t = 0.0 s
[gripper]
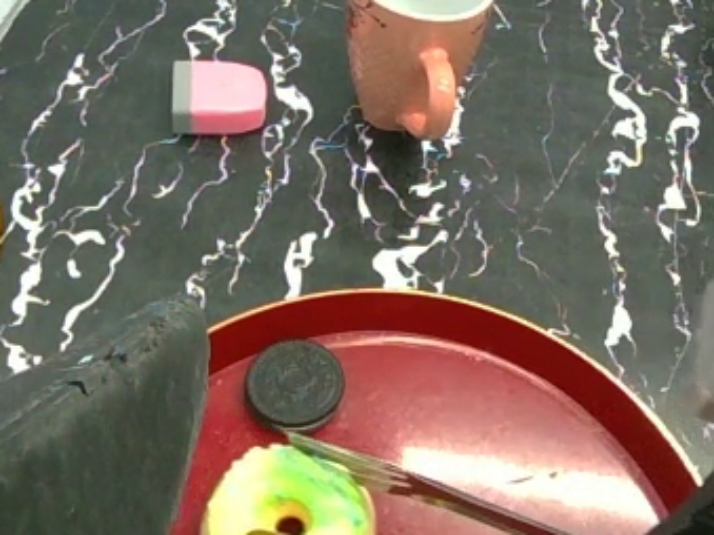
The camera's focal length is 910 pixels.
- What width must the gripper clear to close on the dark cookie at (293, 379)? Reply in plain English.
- The dark cookie at (293, 379) has a width of 45 millimetres.
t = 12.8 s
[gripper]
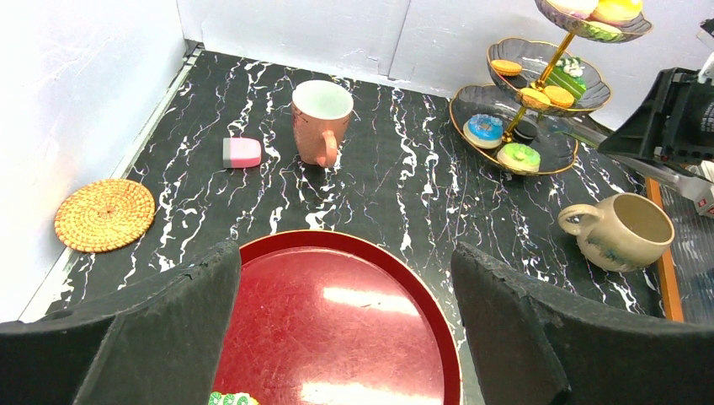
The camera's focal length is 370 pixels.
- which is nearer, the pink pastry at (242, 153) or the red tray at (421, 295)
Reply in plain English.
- Between the pink pastry at (242, 153) and the red tray at (421, 295), the one more in the foreground is the red tray.
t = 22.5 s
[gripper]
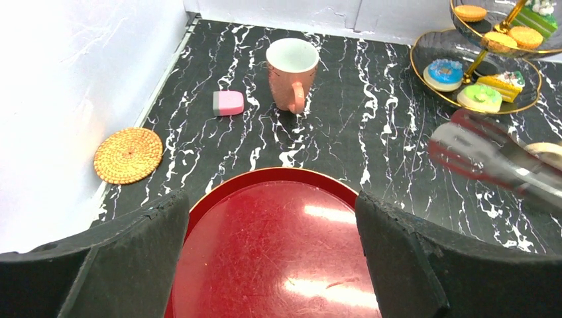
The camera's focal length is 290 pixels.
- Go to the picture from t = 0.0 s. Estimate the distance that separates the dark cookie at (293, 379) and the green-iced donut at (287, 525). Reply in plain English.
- The 3D distance between the dark cookie at (293, 379) and the green-iced donut at (287, 525) comes to 70 millimetres.
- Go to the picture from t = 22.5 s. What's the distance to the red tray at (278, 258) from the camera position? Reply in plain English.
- The estimated depth of the red tray at (278, 258) from the camera is 377 millimetres.
